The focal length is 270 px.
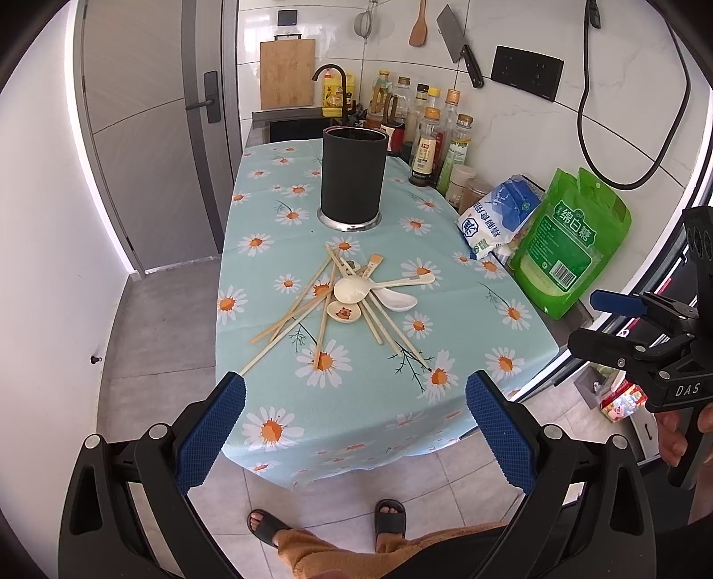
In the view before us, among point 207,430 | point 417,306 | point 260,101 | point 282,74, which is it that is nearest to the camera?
point 207,430

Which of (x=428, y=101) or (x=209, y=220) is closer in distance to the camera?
(x=428, y=101)

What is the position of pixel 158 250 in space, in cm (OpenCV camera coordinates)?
(-129.5, -31.1, 142.5)

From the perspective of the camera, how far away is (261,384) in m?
0.28

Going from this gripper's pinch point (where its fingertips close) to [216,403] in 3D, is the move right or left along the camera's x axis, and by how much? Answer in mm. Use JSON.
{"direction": "left", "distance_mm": 50}

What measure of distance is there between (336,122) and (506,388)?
1223 mm

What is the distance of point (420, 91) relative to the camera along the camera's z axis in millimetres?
570

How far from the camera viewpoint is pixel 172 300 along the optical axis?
141.1 centimetres

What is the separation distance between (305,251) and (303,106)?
3.590 feet

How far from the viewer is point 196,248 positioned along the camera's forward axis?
1.54m

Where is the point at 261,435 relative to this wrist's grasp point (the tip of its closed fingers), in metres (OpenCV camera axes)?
(-0.097, 0.104, 0.110)

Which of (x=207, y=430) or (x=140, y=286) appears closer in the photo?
(x=207, y=430)

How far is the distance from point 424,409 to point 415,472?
0.93 metres

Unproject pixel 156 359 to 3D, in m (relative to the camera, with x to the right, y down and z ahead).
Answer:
(-1.069, 0.325, 1.149)

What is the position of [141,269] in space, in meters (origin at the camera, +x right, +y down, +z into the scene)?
(-1.483, -0.197, 1.450)

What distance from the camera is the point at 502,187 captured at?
0.44m

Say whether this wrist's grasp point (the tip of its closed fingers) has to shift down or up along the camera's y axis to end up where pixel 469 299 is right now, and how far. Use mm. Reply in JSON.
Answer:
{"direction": "up", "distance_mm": 32}

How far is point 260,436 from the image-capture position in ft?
0.79

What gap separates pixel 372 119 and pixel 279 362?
2.691 feet

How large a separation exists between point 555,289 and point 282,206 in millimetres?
519

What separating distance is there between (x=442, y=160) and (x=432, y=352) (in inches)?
19.50

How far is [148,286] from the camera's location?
4.775 feet

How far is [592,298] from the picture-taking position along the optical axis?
185 mm

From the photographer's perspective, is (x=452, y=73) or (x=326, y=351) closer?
(x=326, y=351)

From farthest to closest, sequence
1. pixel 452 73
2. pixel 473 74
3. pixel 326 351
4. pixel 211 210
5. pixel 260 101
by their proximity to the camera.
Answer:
pixel 211 210 → pixel 260 101 → pixel 452 73 → pixel 473 74 → pixel 326 351

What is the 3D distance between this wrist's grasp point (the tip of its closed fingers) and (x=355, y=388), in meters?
0.17

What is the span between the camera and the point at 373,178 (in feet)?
1.37
